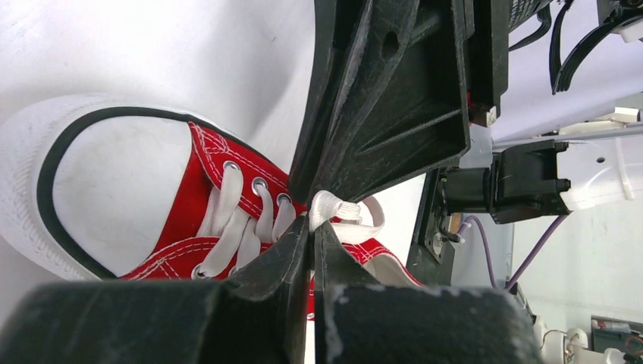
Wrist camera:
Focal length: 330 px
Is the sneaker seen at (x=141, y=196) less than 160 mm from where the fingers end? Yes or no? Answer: Yes.
